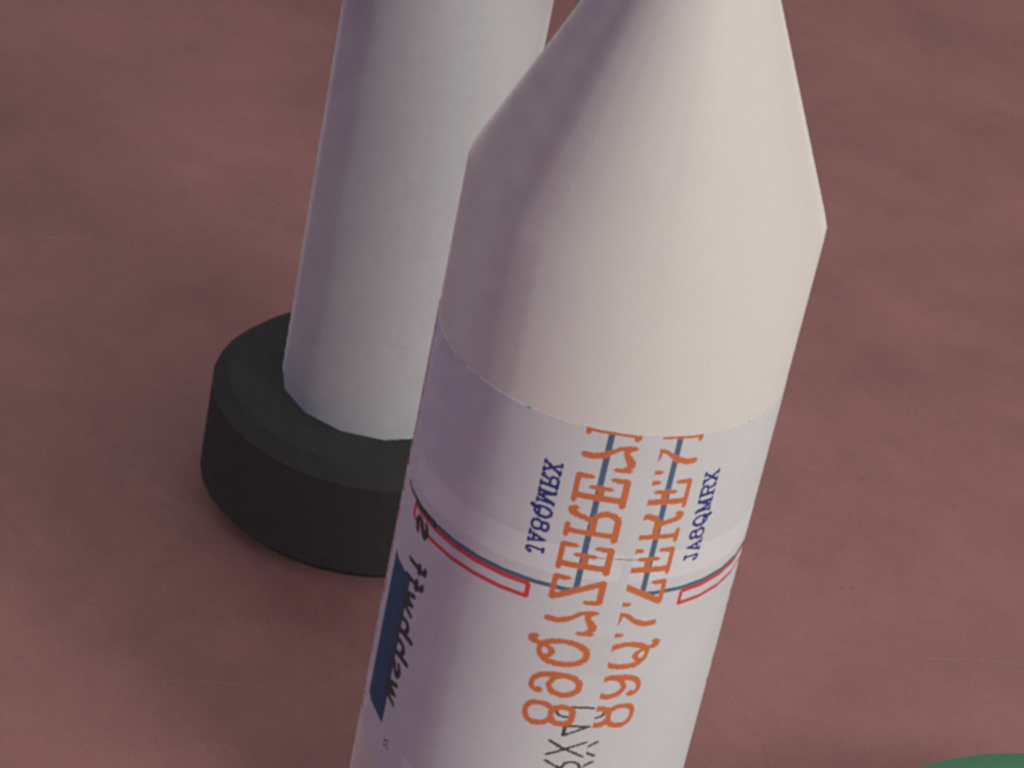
1. Who's closer to the camera, the surface at 640,161 or the surface at 439,62?
surface at 640,161
2. Figure out whether the surface at 691,70 or the surface at 372,609 is nearer the camera.
surface at 691,70
3. What depth would a depth sensor at the camera report for the surface at 533,196 (cm)? Just the number.
62
4. Camera distance of the surface at 576,430 (cm)? Just the number.
63
5. what's the real distance the surface at 576,430 to the surface at 372,609
Measure in cm. Just the number.
20
